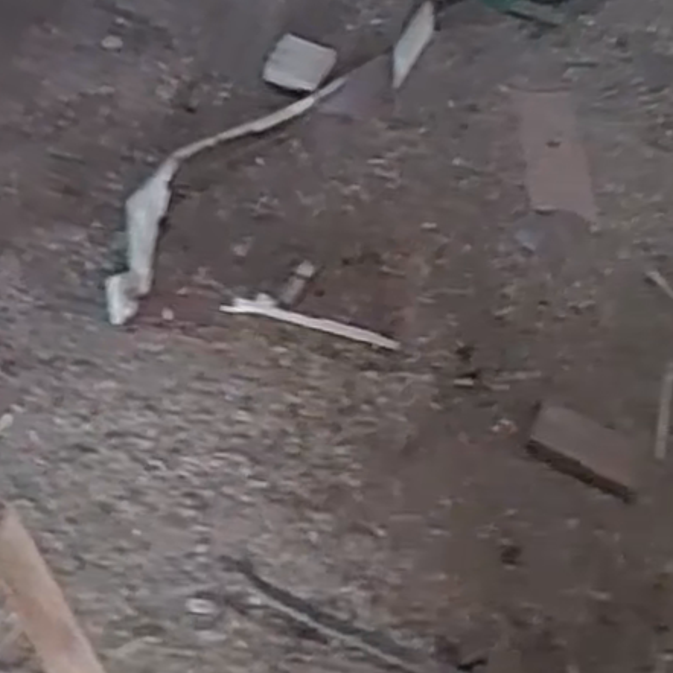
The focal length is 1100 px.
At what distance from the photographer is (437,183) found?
2.491ft

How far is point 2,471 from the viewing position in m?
0.633

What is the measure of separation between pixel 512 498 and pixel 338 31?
38.0 cm

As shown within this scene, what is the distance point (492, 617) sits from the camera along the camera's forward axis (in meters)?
0.619

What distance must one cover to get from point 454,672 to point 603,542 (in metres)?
0.116

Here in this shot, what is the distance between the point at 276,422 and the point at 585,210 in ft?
0.862

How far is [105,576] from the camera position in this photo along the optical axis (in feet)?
2.010

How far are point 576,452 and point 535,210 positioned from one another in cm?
17.7

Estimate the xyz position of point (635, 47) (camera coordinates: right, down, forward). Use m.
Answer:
(0.230, -0.221, 0.822)

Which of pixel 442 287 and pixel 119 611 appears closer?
pixel 119 611

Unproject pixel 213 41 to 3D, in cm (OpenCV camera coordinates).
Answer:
(-9.2, -22.1, 81.7)

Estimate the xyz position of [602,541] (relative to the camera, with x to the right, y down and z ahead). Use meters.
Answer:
(0.154, 0.118, 0.642)

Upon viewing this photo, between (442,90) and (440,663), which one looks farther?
(442,90)

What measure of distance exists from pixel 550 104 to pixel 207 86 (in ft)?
0.827

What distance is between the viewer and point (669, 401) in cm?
68.3

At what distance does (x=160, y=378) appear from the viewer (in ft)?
2.192

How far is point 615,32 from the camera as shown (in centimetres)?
83.0

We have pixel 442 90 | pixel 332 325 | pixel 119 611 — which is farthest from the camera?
pixel 442 90

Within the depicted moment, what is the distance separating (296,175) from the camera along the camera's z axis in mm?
761

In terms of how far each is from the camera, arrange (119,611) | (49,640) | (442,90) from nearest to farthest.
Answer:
1. (49,640)
2. (119,611)
3. (442,90)

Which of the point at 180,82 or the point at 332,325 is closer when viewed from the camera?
the point at 332,325

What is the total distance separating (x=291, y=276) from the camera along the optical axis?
717mm

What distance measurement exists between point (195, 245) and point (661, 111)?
1.174 ft
